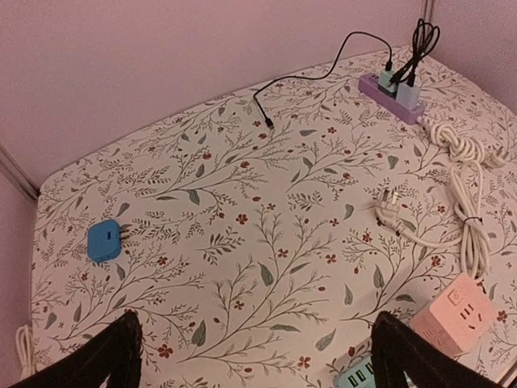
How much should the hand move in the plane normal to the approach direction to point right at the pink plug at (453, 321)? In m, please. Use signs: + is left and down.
(-0.176, 0.096)

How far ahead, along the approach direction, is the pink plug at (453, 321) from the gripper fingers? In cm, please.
5.5

